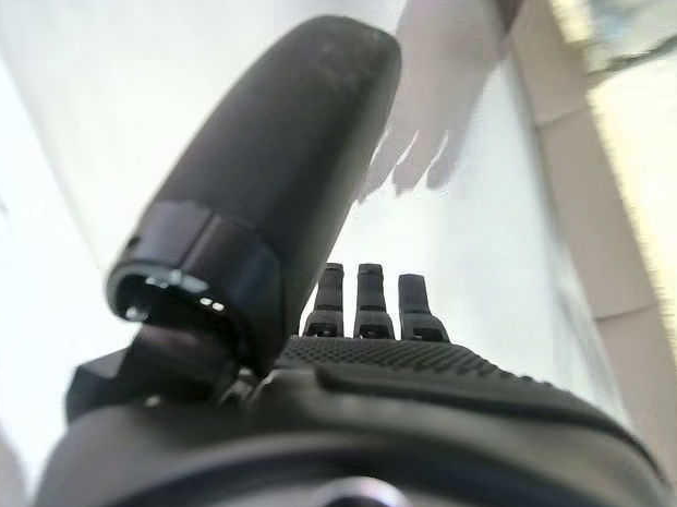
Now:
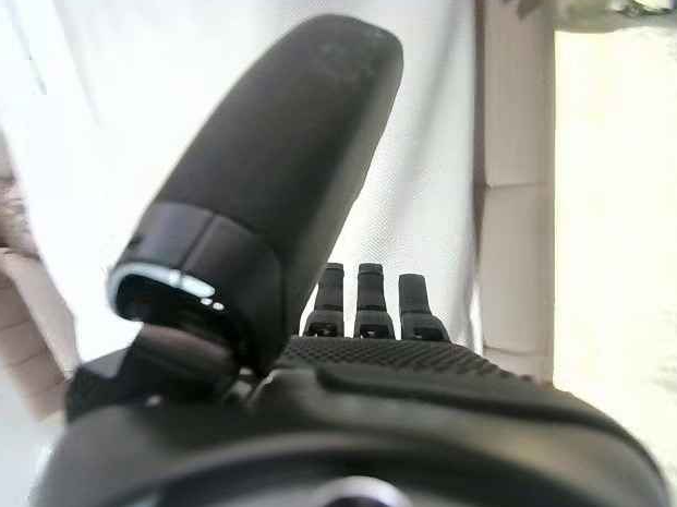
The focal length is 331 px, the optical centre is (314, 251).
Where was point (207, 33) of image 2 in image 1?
[185, 32]
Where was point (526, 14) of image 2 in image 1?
out of view
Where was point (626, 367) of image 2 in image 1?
out of view
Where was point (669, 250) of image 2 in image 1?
out of view
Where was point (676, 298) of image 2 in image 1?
out of view
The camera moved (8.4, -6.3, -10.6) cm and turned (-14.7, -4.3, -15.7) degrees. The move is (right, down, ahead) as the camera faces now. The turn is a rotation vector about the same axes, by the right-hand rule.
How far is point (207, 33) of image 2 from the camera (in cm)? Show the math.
Same point in image 1: (185, 32)
Lens distortion: small
Without the rotation = (185, 32) rotated by (14.7, 4.3, 15.7) degrees = (275, -144)
Shift in y = -144 - 33 = -177 px
Pixels from centre = -144 - 251 = -395 px
Depth = (focal length * move down - pixels from centre * move ahead) / shift = (331 * (-6.3) - (-395) * (-10.6)) / (-177) = (-2085.3 - 4187) / (-177) = -6272.3 / (-177) = 35.4 cm
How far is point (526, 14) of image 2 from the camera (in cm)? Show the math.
Same point in image 1: out of view, so can't triangulate
Depth by eye: about 36.1 cm
